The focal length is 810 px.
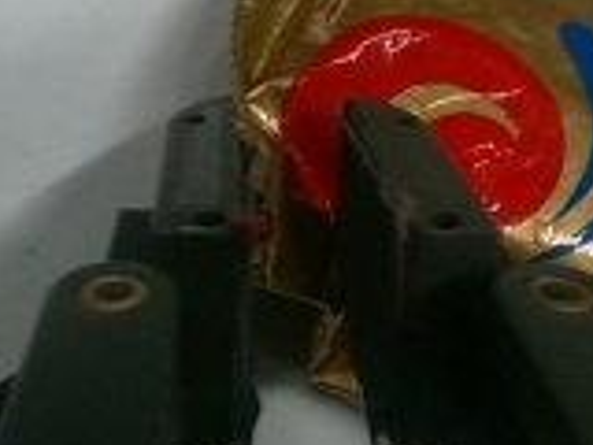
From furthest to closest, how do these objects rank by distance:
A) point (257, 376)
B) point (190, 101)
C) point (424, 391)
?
point (190, 101) → point (257, 376) → point (424, 391)

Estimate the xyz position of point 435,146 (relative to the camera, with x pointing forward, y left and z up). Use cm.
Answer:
(8.7, -1.5, 0.8)

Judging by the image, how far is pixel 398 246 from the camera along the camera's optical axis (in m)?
0.074

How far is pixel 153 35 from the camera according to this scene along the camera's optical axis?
0.407ft

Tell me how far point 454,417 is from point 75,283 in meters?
0.038

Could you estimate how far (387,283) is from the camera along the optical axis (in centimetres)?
7.7

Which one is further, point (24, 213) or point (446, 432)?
point (24, 213)

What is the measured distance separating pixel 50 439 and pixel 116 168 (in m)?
0.063

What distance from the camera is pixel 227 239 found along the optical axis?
72 millimetres

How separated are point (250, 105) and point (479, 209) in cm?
3.0

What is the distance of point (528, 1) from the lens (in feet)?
0.397

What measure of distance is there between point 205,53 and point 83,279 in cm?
6.6

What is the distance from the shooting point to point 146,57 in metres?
0.122

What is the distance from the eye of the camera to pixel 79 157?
11.1cm

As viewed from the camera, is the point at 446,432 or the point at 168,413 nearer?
the point at 168,413

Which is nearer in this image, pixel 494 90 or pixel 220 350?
pixel 220 350

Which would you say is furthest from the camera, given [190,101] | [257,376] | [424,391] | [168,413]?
[190,101]

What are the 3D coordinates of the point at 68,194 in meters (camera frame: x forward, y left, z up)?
(0.108, 0.031, 0.004)

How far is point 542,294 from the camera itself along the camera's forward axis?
0.072 meters

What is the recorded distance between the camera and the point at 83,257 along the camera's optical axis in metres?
0.107

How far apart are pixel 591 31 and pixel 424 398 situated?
7.0 cm

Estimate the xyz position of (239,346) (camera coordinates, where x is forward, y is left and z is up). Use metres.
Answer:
(0.077, 0.006, -0.012)
